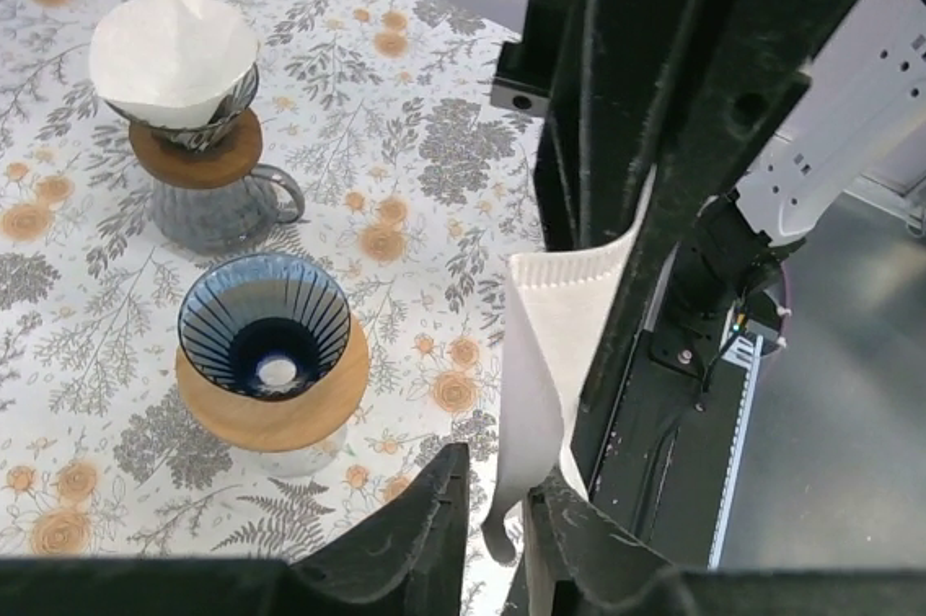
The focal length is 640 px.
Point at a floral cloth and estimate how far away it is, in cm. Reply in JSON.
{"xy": [95, 460], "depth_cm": 49.8}
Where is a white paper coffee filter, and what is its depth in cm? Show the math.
Pixel: (170, 52)
Edge pixels: (105, 17), (230, 87)
Span in the image = sqrt((230 - 105)^2 + (87 - 17)^2) = 143 px
Actual span: about 9.6 cm
Depth = focal length * actual span / span in the image = 640 * 9.6 / 143 = 43.0 cm
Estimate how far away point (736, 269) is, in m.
0.573
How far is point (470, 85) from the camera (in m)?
0.747
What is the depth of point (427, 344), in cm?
60.1
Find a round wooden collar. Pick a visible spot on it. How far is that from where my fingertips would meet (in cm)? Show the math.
Where the fingertips would meet: pixel (493, 460), depth: about 14.9 cm
Round wooden collar: pixel (185, 168), depth: about 49.8 cm
Ahead = object depth - fingertip depth = 49.8 - 14.9 = 34.9 cm
Right of the fingertips: about -24.8 cm
Down from the fingertips: about -18.4 cm
Distance = sqrt(ahead^2 + right^2 + down^2) = sqrt(34.9^2 + (-24.8)^2 + (-18.4)^2) = 46.6 cm
